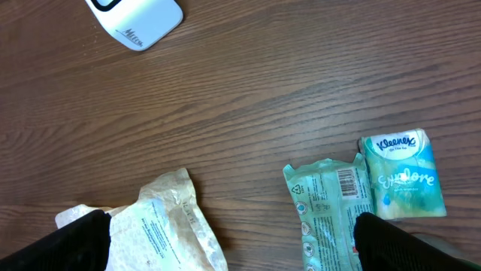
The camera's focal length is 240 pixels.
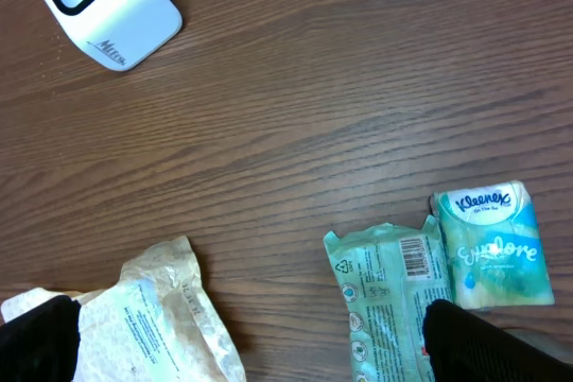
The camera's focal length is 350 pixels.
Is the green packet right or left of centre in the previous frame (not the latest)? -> right
